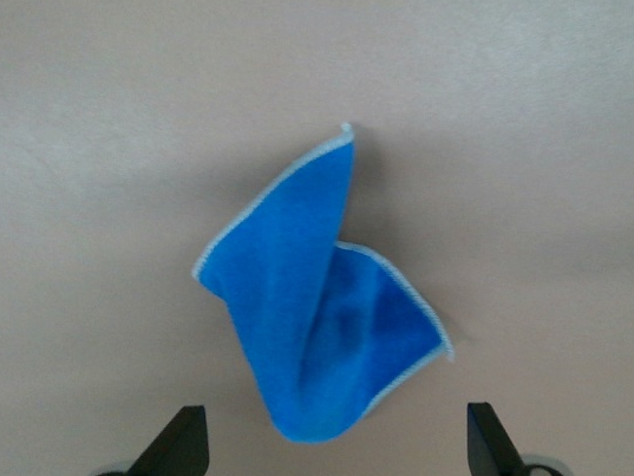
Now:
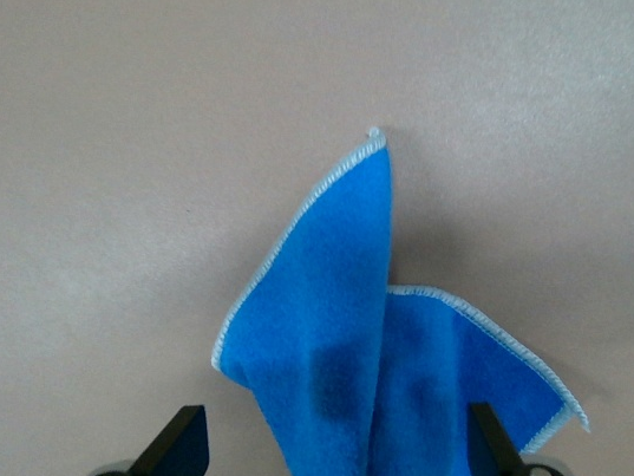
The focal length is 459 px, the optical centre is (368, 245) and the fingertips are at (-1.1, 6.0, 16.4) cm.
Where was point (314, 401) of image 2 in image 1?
[271, 314]
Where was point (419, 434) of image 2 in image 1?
[339, 346]
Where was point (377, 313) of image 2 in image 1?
[325, 262]
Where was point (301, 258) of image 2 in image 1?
[277, 213]
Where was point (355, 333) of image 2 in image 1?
[308, 274]
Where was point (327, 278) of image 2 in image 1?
[294, 232]
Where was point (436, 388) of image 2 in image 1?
[356, 318]
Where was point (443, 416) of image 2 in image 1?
[358, 337]
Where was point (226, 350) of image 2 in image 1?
[207, 267]
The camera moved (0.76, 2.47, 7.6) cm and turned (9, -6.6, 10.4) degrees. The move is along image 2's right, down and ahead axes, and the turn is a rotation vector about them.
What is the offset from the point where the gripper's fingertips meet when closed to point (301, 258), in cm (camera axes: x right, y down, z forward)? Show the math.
Same point in image 1: (277, 213)
Lens distortion: small
Without the rotation = (277, 213) rotated by (-9, 6.6, -10.4) degrees = (333, 297)
Parallax in y = 297 − 258 = 39 px
Pixels from centre = 297 − 245 = 52 px
Depth = (focal length × move down − pixels from centre × move ahead) ÷ parallax = (459 × 2.47 − 52 × 7.6) ÷ 39 = (1133.73 − 395.2) ÷ 39 = 738.53 ÷ 39 = 18.9 cm
Right of the camera = (x − centre x) × depth ÷ focal length = (301 − 368) × 18.9 ÷ 459 = -2.8 cm
Down from the camera = (y − centre y) × depth ÷ focal length = (258 − 245) × 18.9 ÷ 459 = 0.5 cm
Offset = (right, down, depth) − fingertips = (-2.8, 0.5, 18.9) − (-1.1, 6.0, 16.4) = (-1.7, -5.5, 2.5) cm
Between the fingers? no
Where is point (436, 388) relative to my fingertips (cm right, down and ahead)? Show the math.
Same point in image 1: (356, 318)
Lens distortion: small
Without the rotation = (356, 318) rotated by (-9, 6.6, -10.4) degrees = (430, 391)
Parallax in x = 430 − 436 = -6 px, too small to triangulate
Depth by eye ≈ 20.4 cm
Right of the camera = (x − centre x) × depth ÷ focal length = (436 − 368) × 20.4 ÷ 459 = 3.0 cm
Down from the camera = (y − centre y) × depth ÷ focal length = (388 − 245) × 20.4 ÷ 459 = 6.4 cm
Offset = (right, down, depth) − fingertips = (3.0, 6.4, 20.4) − (-1.1, 6.0, 16.4) = (4.1, 0.4, 4.0) cm
Between the fingers? no
